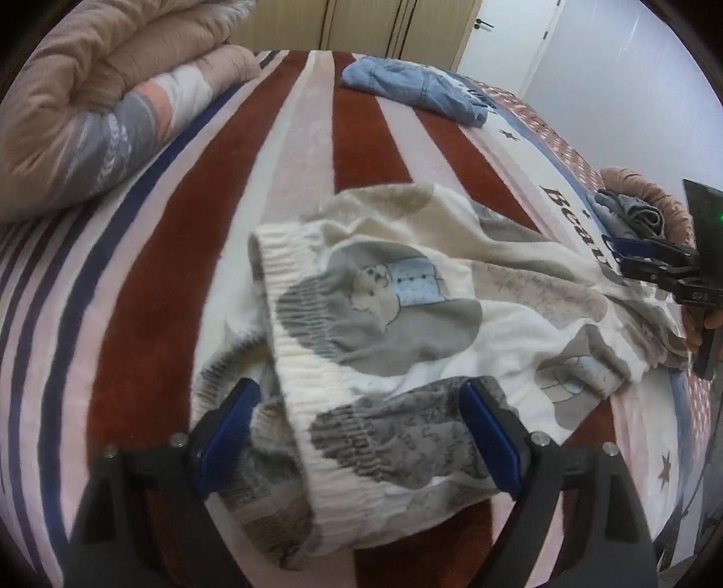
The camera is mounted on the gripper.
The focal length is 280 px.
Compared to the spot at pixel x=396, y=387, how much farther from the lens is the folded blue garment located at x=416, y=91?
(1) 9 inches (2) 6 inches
1
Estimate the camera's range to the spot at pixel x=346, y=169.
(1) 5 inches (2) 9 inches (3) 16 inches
2
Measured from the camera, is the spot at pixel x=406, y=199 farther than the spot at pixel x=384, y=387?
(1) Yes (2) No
1
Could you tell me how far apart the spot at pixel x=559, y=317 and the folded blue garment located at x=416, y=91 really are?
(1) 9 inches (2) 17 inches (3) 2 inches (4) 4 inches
2
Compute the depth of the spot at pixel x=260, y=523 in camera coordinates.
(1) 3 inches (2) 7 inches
1
